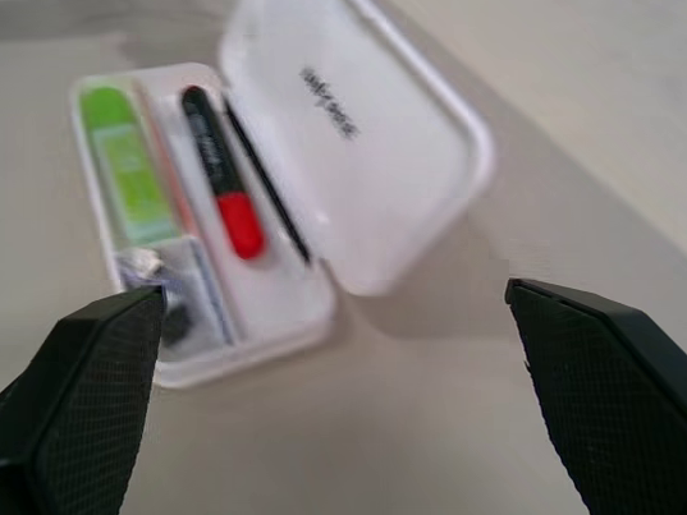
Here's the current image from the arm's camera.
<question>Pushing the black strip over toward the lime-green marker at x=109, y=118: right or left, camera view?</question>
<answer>left</answer>
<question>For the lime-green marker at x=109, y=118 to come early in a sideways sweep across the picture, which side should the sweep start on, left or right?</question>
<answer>left</answer>
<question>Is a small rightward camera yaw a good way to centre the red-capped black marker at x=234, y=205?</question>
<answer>no</answer>
